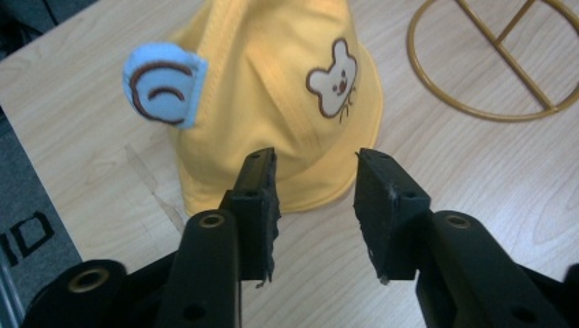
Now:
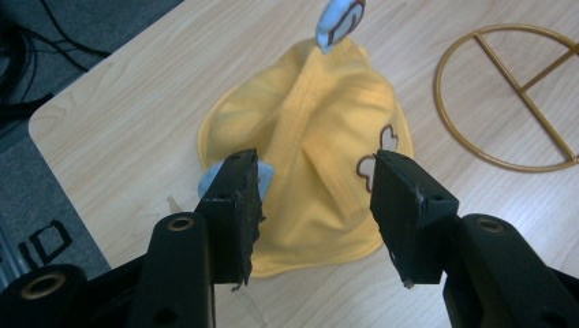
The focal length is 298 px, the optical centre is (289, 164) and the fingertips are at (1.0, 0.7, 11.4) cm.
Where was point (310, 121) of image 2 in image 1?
[251, 20]
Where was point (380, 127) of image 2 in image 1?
[331, 38]
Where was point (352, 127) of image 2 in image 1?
[301, 36]
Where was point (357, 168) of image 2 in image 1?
[306, 81]
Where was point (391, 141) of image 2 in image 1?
[346, 60]
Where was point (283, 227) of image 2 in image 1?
[228, 145]
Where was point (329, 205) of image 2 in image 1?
[279, 126]
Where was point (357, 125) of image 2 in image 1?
[305, 33]
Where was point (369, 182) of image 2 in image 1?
[322, 102]
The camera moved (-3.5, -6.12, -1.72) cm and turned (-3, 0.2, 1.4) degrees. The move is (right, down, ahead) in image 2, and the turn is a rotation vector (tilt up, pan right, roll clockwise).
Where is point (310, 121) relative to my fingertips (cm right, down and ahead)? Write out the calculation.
Same point in image 1: (251, 20)
Lens distortion: small
With the camera's turn undone = (251, 20) rotated by (3, -0.2, -1.4) degrees = (245, 1)
Disparity in y = 1 - 121 = -120 px
Pixels from centre = 1 - 164 = -163 px
Depth = (focal length * move down - pixels from centre * move ahead) / disparity = (298 * (-6.12) - (-163) * (-1.72)) / (-120) = (-1823.76 - 280.36) / (-120) = -2104.12 / (-120) = 17.5 cm
Right of the camera = (x - centre x) * depth / focal length = (310 - 289) * 17.5 / 298 = 1.2 cm
Down from the camera = (y - centre y) * depth / focal length = (121 - 164) * 17.5 / 298 = -2.5 cm
Offset = (right, down, depth) - fingertips = (1.2, -2.5, 17.5) - (1.0, 0.7, 11.4) = (0.2, -3.2, 6.1) cm
Between the fingers? no
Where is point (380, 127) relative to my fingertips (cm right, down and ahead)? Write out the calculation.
Same point in image 1: (331, 38)
Lens distortion: small
With the camera's turn undone = (331, 38) rotated by (3, -0.2, -1.4) degrees = (328, 18)
Disparity in y = 18 - 127 = -109 px
Pixels from centre = 18 - 164 = -146 px
Depth = (focal length * move down - pixels from centre * move ahead) / disparity = (298 * (-6.12) - (-146) * (-1.72)) / (-109) = (-1823.76 - 251.12) / (-109) = -2074.88 / (-109) = 19.0 cm
Right of the camera = (x - centre x) * depth / focal length = (380 - 289) * 19.0 / 298 = 5.8 cm
Down from the camera = (y - centre y) * depth / focal length = (127 - 164) * 19.0 / 298 = -2.4 cm
Offset = (right, down, depth) - fingertips = (5.8, -2.4, 19.0) - (1.0, 0.7, 11.4) = (4.8, -3.1, 7.6) cm
Between the fingers? no
